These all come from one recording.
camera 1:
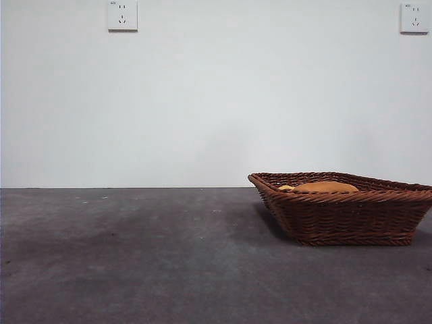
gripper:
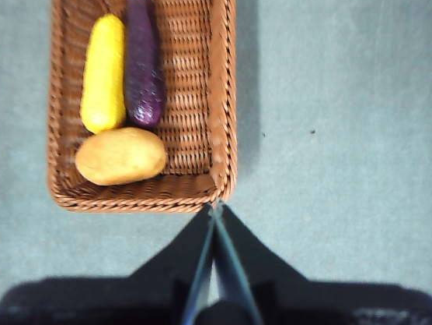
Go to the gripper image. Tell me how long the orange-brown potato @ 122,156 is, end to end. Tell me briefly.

around 8.7 centimetres

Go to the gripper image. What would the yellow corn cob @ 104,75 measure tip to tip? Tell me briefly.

12.7 centimetres or so.

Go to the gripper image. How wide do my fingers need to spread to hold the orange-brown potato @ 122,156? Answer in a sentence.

It's about 5.5 centimetres across.

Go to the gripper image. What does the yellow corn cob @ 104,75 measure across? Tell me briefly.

Probably around 4.2 centimetres.

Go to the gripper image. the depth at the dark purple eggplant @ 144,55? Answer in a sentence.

The camera is 36.8 centimetres from the dark purple eggplant @ 144,55.

